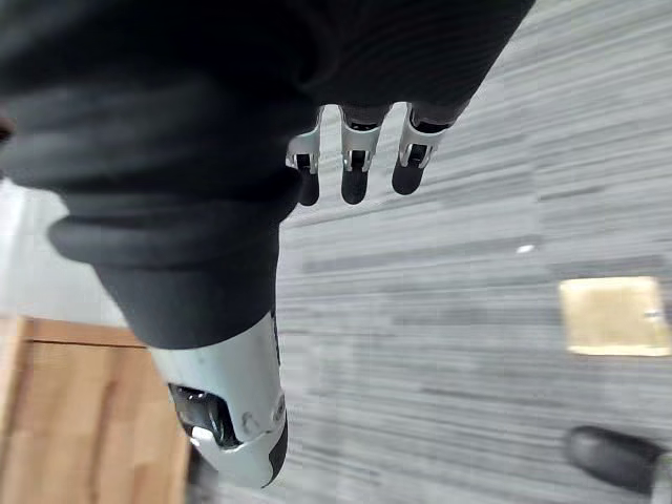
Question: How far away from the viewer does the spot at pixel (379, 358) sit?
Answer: ~63.5 centimetres

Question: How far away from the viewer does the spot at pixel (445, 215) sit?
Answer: ~64.6 centimetres

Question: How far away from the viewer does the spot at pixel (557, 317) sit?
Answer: ~50.9 centimetres

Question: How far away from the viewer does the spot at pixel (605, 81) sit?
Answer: ~56.9 centimetres

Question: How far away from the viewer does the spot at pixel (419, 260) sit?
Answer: ~64.7 centimetres

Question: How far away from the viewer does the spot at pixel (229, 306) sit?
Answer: ~5.8 centimetres

